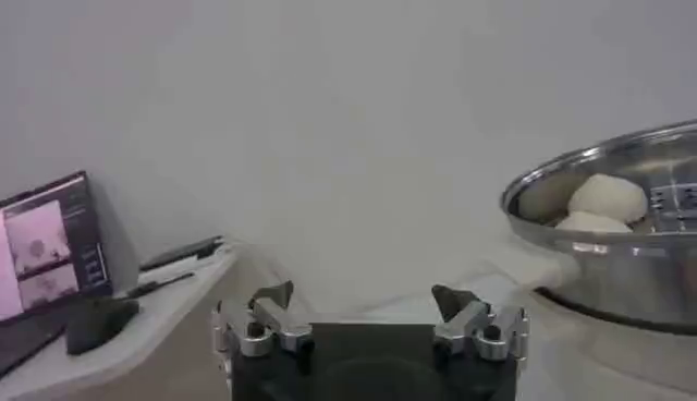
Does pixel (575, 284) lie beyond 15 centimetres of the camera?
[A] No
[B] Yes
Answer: [B]
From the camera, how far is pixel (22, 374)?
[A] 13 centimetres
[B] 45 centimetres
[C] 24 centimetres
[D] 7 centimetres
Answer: [B]
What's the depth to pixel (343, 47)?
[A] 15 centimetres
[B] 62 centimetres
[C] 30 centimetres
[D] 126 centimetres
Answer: [B]
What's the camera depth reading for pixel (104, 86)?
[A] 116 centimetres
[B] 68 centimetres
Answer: [B]
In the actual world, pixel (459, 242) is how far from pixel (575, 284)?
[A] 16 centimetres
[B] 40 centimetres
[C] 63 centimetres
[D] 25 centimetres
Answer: [B]
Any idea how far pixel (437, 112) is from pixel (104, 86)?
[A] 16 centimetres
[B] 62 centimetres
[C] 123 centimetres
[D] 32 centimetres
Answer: [B]
